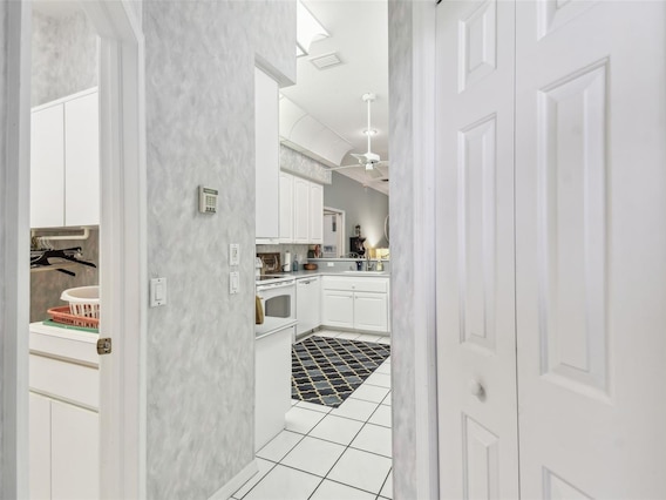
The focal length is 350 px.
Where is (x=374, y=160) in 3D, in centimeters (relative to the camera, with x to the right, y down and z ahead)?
(56, -119, 457)

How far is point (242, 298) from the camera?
1.96 m

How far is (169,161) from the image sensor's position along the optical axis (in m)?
1.52

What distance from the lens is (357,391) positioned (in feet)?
10.0

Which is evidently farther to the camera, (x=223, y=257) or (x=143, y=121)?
(x=223, y=257)

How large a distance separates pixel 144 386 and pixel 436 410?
1.10 meters

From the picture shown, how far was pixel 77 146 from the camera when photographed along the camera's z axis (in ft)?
5.60

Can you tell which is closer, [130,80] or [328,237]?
[130,80]

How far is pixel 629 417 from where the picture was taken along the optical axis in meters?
0.56

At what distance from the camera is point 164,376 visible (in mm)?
1503

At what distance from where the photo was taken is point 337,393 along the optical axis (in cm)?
301

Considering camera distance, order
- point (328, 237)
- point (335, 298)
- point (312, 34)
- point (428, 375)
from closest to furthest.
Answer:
point (428, 375), point (312, 34), point (335, 298), point (328, 237)

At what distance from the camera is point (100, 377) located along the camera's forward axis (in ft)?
4.55

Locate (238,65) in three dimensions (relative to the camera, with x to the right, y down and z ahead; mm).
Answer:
(-510, -1006, 1918)

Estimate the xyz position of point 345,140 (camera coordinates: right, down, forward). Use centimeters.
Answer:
(23, -193, 613)

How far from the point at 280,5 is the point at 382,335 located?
4002 mm

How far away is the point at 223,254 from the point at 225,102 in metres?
0.78

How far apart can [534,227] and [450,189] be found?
1.03 feet

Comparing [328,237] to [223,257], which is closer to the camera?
[223,257]

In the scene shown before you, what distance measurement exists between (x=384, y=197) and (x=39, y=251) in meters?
8.24

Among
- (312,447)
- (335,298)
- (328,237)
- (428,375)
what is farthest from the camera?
(328,237)

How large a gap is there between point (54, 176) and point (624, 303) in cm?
230

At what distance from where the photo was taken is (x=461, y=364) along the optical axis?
0.98 m
